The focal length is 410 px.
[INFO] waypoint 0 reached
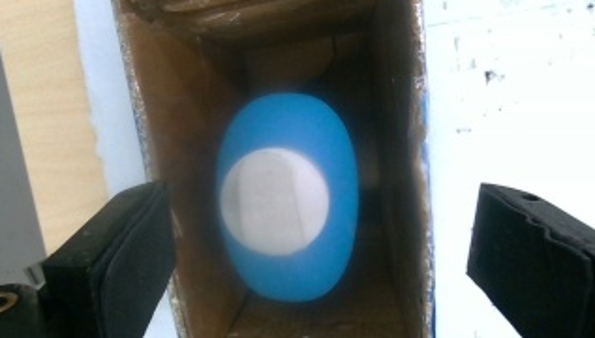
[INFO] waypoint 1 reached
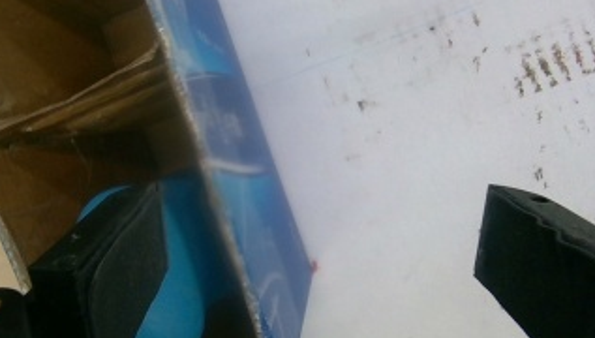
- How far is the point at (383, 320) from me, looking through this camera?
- 332 millimetres
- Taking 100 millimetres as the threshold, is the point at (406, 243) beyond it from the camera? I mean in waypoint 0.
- Yes
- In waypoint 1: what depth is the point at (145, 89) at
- 200 millimetres
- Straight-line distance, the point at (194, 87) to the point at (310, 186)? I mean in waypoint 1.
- 171 millimetres
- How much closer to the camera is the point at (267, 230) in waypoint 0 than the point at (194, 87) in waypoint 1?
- 52 millimetres
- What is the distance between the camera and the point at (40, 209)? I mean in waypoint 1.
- 192 millimetres
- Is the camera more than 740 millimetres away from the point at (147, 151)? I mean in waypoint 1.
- No
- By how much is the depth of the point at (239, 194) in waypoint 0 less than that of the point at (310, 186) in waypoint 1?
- 209 millimetres
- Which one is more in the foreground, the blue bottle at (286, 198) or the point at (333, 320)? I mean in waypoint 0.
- The blue bottle at (286, 198)
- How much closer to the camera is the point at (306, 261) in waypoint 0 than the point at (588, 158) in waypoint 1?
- 178 millimetres
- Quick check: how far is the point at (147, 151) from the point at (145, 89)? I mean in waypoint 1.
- 123 millimetres
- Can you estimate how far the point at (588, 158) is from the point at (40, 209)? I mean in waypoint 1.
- 364 millimetres
